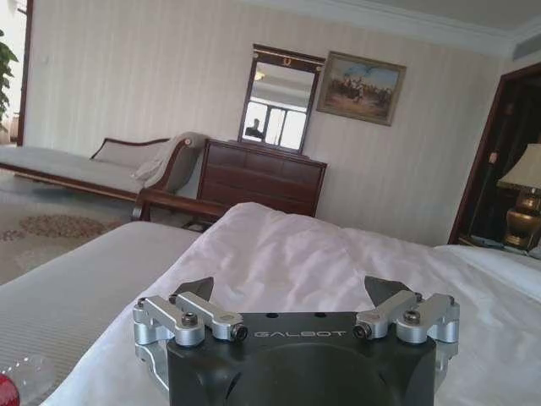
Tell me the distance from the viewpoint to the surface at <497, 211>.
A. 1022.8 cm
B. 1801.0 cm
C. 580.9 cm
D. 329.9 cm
D. 329.9 cm
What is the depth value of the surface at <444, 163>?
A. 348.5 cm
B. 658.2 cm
A. 348.5 cm
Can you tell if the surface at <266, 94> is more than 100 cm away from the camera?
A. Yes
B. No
A. Yes
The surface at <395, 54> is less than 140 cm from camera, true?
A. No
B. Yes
A. No
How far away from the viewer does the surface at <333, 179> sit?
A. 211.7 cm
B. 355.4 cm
B. 355.4 cm
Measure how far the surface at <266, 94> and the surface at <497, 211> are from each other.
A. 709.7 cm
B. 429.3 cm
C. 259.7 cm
C. 259.7 cm
